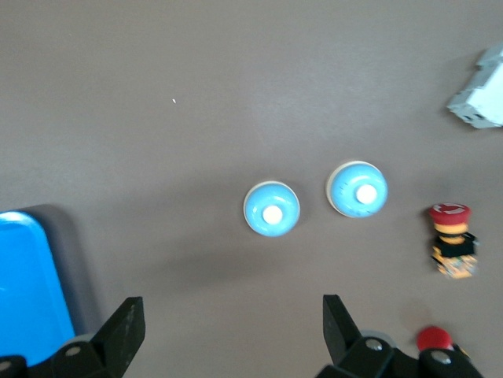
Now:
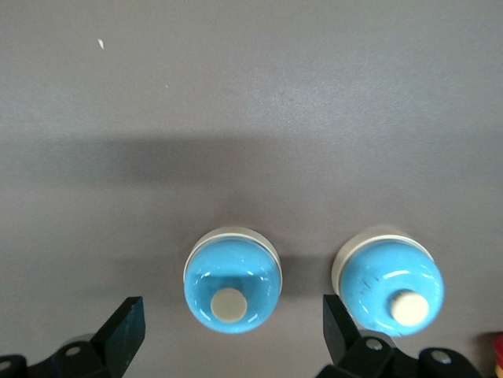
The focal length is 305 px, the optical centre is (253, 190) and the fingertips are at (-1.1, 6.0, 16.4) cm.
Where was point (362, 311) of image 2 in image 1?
[343, 203]
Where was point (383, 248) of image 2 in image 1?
[348, 168]
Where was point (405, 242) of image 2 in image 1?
[360, 163]
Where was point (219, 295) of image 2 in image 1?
[266, 211]
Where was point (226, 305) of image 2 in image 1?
[271, 215]
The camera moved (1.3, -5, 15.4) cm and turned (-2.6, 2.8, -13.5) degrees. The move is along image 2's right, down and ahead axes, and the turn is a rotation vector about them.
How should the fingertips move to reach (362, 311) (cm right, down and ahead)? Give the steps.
Same point in image 1: (343, 203)
Lens distortion: small
Without the rotation = (343, 203) rotated by (2.6, -2.8, 13.5) degrees = (323, 208)
Parallax in y = 208 - 311 = -103 px
Pixels from centre = 208 - 190 = 18 px
Depth = (focal length * move down - pixels from centre * move ahead) / parallax = (305 * (-5) - 18 * 15.4) / (-103) = (-1525 - 277.2) / (-103) = -1802.2 / (-103) = 17.5 cm
Right of the camera = (x - centre x) * depth / focal length = (362 - 253) * 17.5 / 305 = 6.3 cm
Down from the camera = (y - centre y) * depth / focal length = (311 - 190) * 17.5 / 305 = 6.9 cm
Offset = (right, down, depth) - fingertips = (6.3, 6.9, 17.5) - (-1.1, 6.0, 16.4) = (7.4, 0.9, 1.1) cm
Would closing now pinch that exact spot? no
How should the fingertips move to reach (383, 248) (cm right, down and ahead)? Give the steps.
Same point in image 1: (348, 168)
Lens distortion: small
Without the rotation = (348, 168) rotated by (2.6, -2.8, 13.5) degrees = (336, 175)
Parallax in y = 175 - 248 = -73 px
Pixels from centre = 175 - 190 = -15 px
Depth = (focal length * move down - pixels from centre * move ahead) / parallax = (305 * (-5) - (-15) * 15.4) / (-73) = (-1525 - (-231)) / (-73) = -1294 / (-73) = 17.7 cm
Right of the camera = (x - centre x) * depth / focal length = (383 - 253) * 17.7 / 305 = 7.5 cm
Down from the camera = (y - centre y) * depth / focal length = (248 - 190) * 17.7 / 305 = 3.4 cm
Offset = (right, down, depth) - fingertips = (7.5, 3.4, 17.7) - (-1.1, 6.0, 16.4) = (8.6, -2.6, 1.3) cm
Would closing now pinch that exact spot? no
